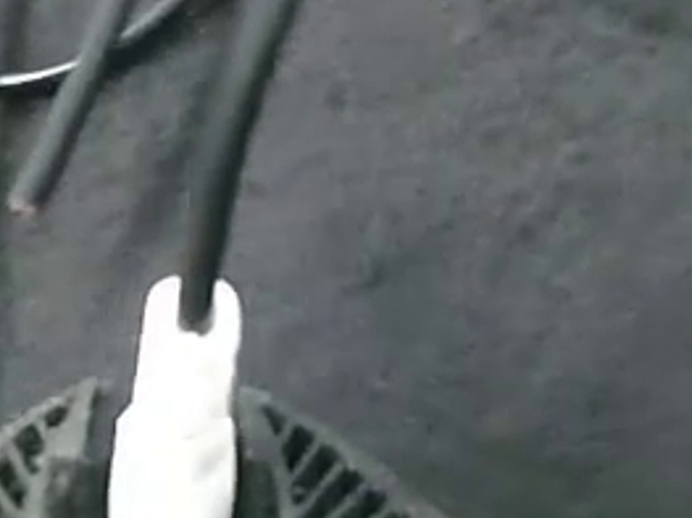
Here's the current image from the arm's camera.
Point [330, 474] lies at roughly 115 millimeters from the camera.
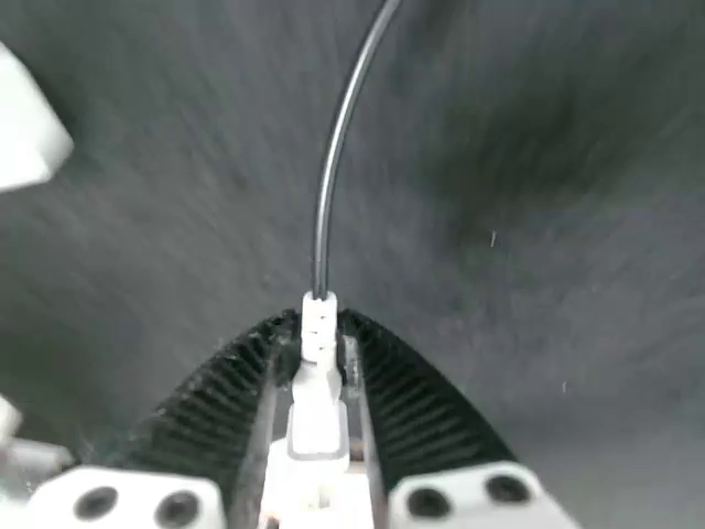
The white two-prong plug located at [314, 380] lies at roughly 123 millimeters from the camera.
